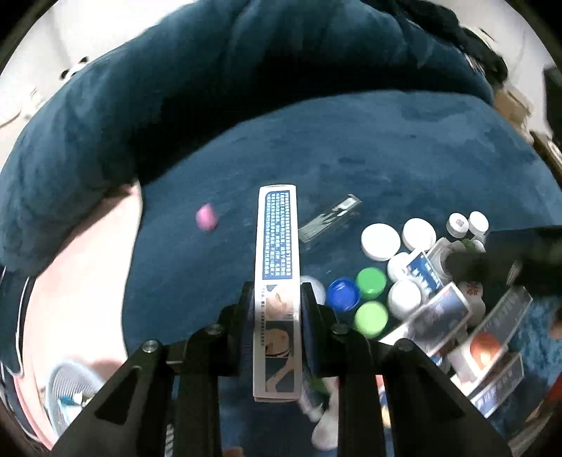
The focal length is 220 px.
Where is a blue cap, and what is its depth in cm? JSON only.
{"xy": [342, 293], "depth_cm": 18.4}
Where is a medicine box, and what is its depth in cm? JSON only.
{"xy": [277, 281], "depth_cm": 12.0}
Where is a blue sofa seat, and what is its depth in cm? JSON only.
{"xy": [386, 158], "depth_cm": 28.6}
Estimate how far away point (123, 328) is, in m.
0.21
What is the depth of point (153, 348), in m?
0.07
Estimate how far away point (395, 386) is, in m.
0.05
